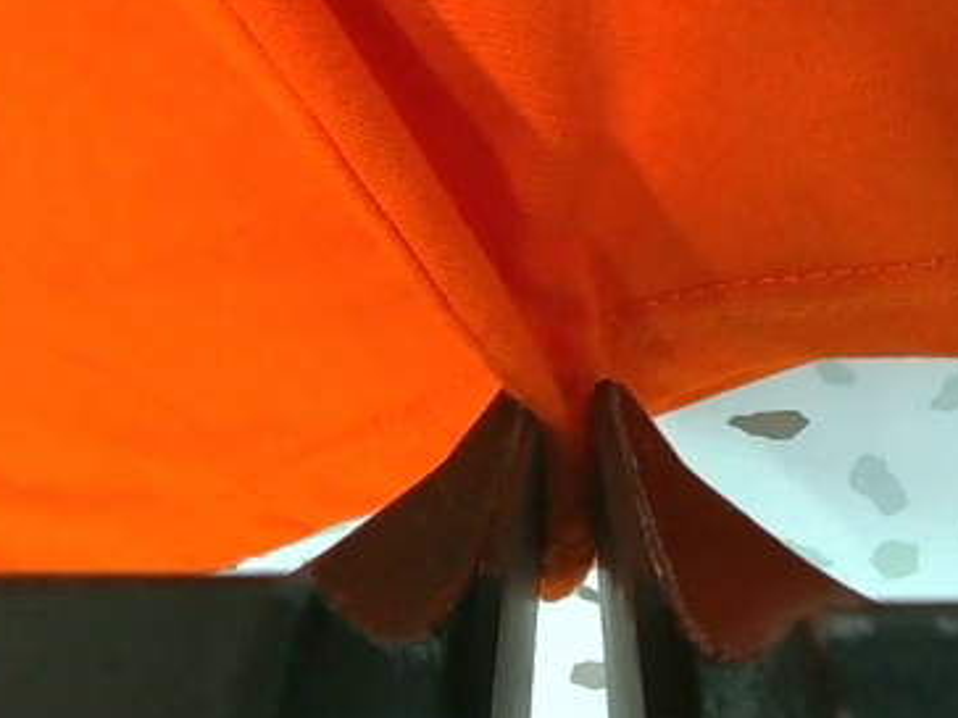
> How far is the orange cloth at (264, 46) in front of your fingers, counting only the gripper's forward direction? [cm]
Approximately 2.2 centimetres.
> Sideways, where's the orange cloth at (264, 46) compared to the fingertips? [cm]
Looks like 3.7 centimetres left.
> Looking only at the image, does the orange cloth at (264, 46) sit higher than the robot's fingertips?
Yes.
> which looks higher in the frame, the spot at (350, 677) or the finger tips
In the frame, the finger tips appear higher than the spot at (350, 677).
